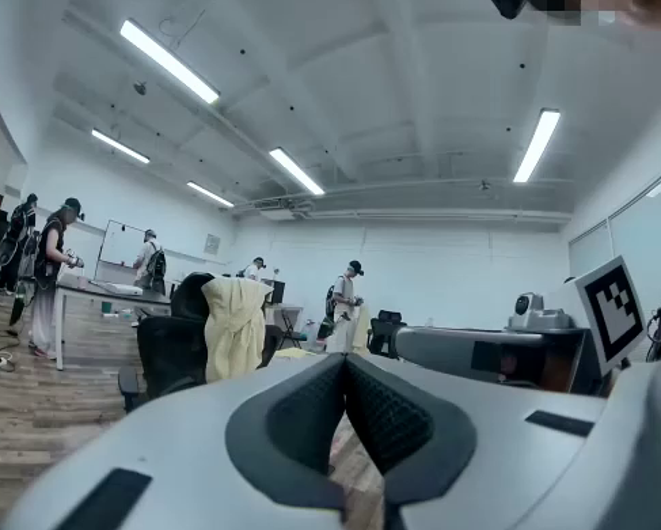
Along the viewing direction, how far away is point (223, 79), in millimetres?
Its depth is about 2170 mm.
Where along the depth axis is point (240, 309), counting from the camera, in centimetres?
About 59.7 cm.
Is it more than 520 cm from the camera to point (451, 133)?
No
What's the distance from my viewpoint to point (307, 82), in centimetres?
About 226.8 cm from the camera.
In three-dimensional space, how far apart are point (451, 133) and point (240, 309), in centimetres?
About 380.2 cm, straight-line.
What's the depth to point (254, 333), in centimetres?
58.8 cm from the camera.
